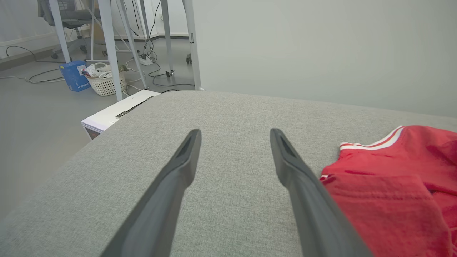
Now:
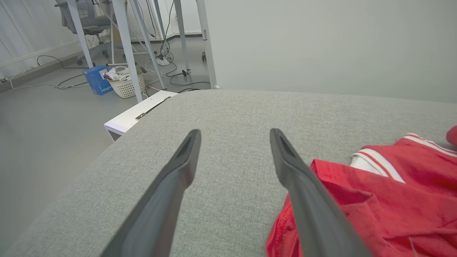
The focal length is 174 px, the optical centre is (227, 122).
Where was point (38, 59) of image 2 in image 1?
[7, 49]
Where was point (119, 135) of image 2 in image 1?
[97, 133]
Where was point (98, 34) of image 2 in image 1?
[77, 28]
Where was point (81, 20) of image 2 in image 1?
[61, 12]
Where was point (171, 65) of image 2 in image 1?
[154, 65]
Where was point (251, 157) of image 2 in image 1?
[232, 152]
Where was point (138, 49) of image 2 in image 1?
[120, 46]
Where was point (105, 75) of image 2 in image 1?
[83, 71]
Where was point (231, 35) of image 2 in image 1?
[217, 40]
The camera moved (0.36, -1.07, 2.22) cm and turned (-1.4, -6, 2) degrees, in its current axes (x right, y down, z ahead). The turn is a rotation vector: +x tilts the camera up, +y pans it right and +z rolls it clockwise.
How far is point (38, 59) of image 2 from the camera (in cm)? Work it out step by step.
In image 1: (7, 49)
Lens distortion: too large to triangulate
Estimated depth ≈ 192.9 cm
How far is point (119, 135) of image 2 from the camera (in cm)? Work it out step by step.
In image 1: (97, 133)
Lens distortion: small
Without the rotation = (97, 133) rotated by (1.4, 6, -2) degrees = (124, 132)
Disparity in x = 124 - 119 = 5 px, too small to triangulate
Estimated depth ≈ 70.9 cm
